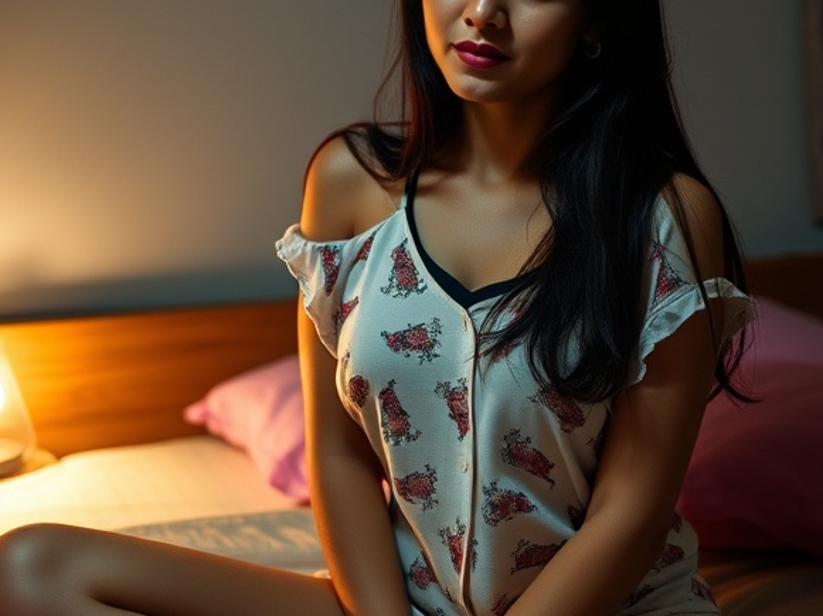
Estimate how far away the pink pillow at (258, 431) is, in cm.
215.0
